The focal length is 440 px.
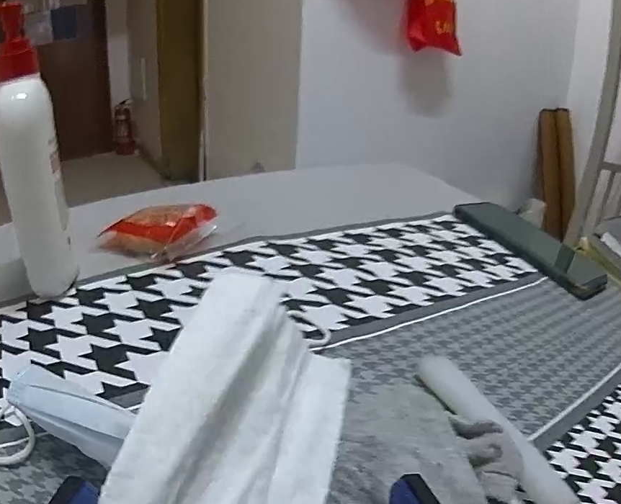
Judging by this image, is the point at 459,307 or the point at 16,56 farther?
the point at 459,307

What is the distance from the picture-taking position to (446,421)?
168 millimetres

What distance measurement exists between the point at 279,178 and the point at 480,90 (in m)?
1.510

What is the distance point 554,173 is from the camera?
2.027 m

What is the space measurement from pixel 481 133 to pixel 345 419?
1.842 m

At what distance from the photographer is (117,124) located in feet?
10.724

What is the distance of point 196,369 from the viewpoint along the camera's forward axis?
0.128 m

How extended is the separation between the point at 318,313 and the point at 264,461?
0.132 m

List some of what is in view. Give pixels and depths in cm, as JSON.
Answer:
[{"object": "folded white tissue", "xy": [230, 456], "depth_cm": 13.3}, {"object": "white pump bottle", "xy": [31, 176], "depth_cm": 22.2}]

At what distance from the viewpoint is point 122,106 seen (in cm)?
325.7

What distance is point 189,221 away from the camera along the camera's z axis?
12.47 inches

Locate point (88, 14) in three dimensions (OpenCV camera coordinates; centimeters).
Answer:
(-161.3, -202.5, 287.5)

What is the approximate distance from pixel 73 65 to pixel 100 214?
345.0cm

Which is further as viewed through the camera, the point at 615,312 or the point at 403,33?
the point at 403,33

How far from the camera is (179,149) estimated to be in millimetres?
2689

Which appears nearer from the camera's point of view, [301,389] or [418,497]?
[418,497]

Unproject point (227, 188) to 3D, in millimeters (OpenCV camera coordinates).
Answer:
(-82, -67, 447)

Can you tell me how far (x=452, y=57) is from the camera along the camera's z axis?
1.509 meters
